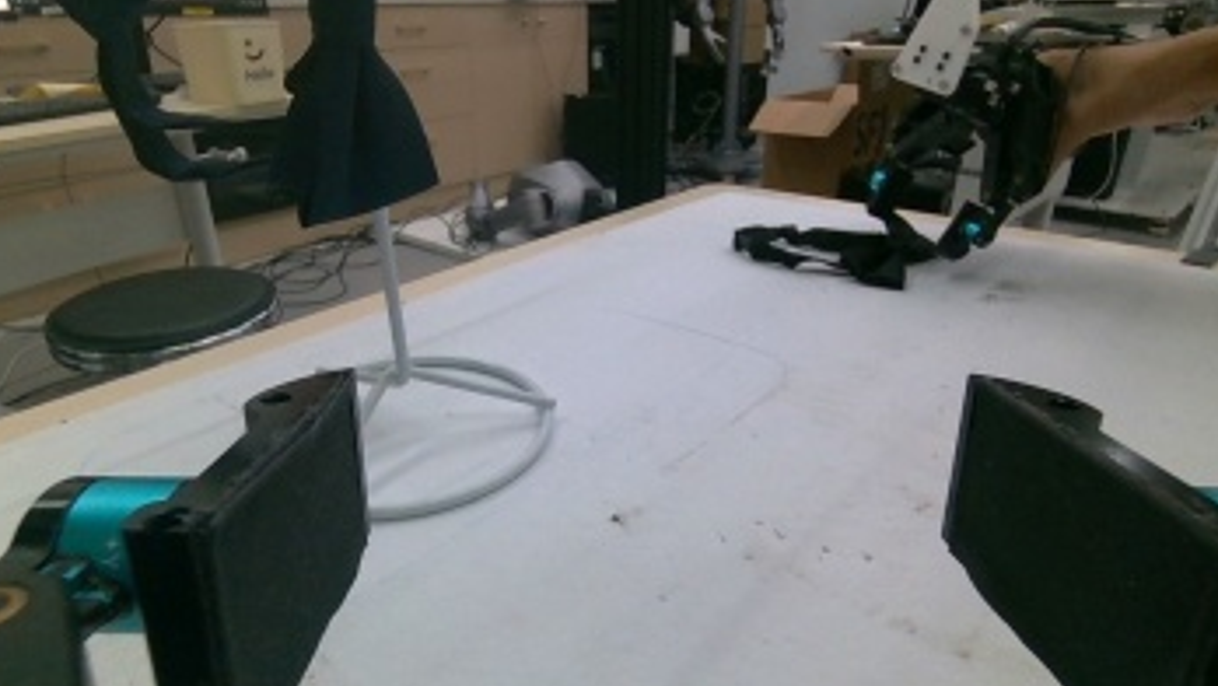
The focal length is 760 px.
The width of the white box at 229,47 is 7.2 inches.
